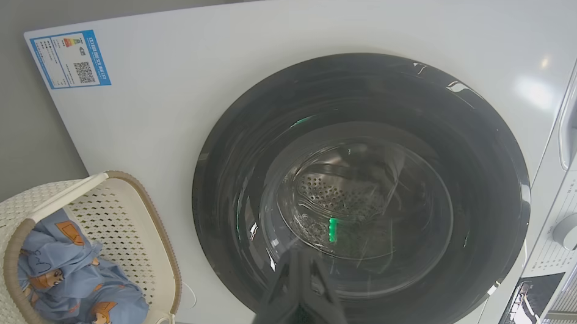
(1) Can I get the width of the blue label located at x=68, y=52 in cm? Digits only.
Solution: 6.6
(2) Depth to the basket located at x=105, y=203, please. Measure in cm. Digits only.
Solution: 46.4
